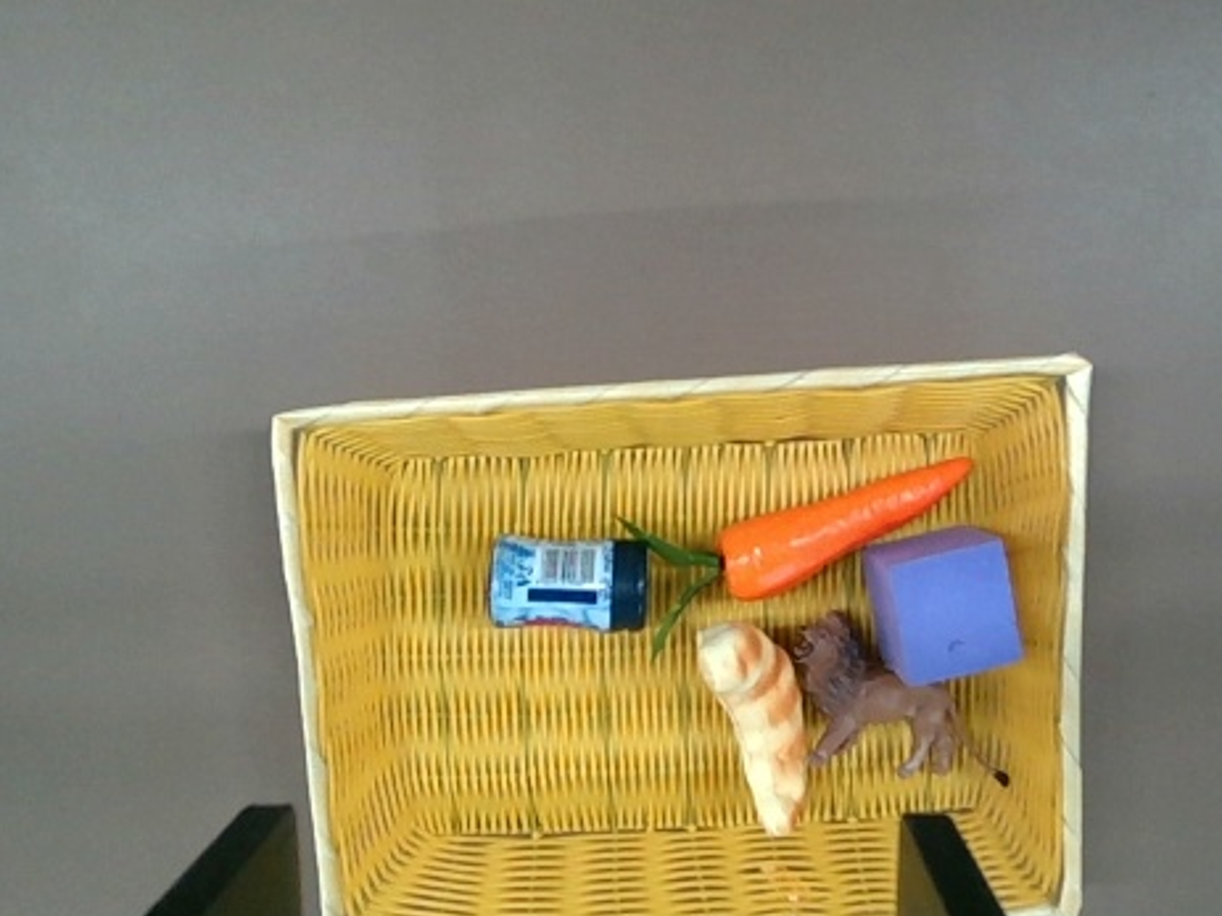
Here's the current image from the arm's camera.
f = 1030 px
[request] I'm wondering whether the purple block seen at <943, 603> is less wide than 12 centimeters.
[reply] yes
